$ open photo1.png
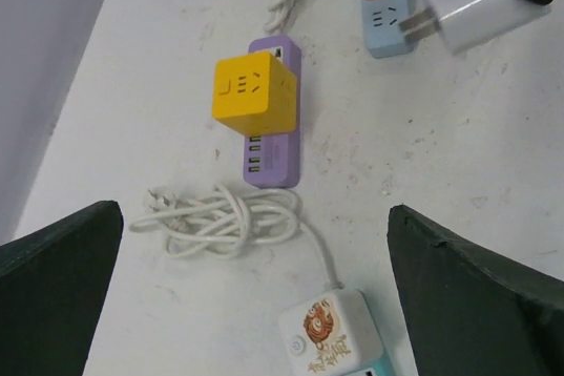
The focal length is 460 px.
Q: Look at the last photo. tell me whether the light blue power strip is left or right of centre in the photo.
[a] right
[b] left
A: [a]
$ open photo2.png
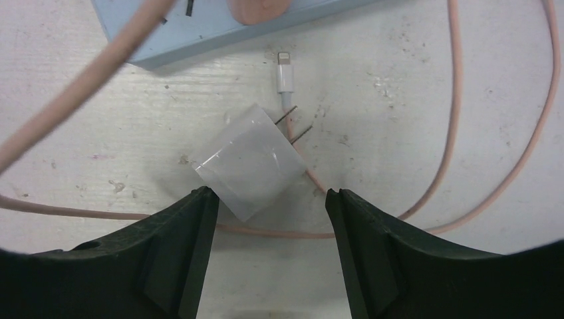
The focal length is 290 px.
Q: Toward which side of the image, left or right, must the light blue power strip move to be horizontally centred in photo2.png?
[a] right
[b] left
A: [a]
